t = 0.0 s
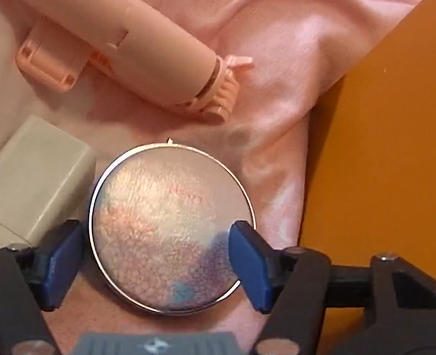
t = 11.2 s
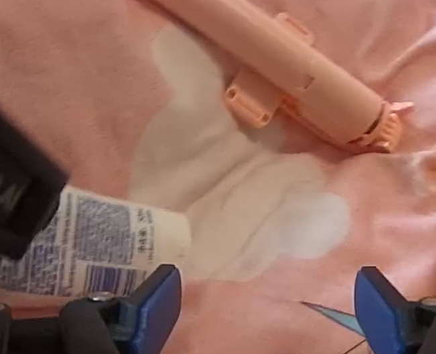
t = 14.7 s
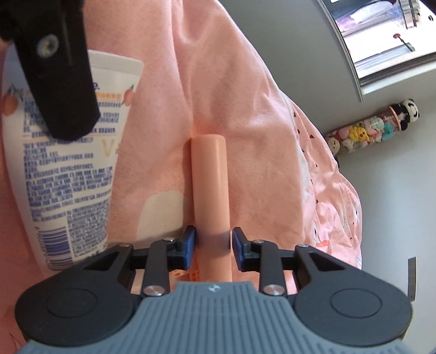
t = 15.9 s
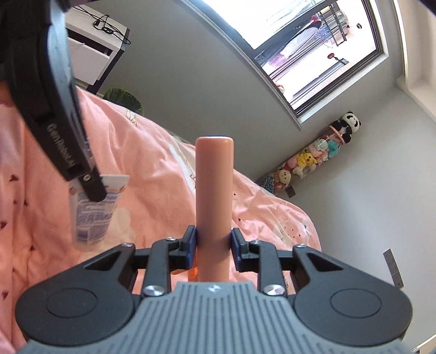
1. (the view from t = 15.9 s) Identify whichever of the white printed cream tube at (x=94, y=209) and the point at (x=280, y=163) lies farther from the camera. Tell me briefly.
The point at (x=280, y=163) is further.
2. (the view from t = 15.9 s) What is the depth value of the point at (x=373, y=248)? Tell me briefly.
About 143.9 cm.
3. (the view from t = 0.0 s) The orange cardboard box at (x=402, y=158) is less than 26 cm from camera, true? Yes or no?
yes
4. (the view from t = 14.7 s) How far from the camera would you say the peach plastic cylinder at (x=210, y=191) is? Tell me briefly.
It's 12.5 cm away.
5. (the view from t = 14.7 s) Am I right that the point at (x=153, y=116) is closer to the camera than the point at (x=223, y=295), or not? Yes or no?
no
